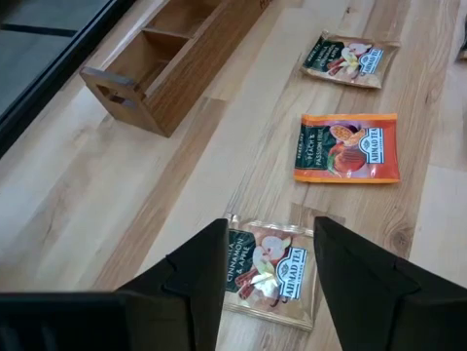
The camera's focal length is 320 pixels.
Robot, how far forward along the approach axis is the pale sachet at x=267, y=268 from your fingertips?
Estimated 8.1 cm.
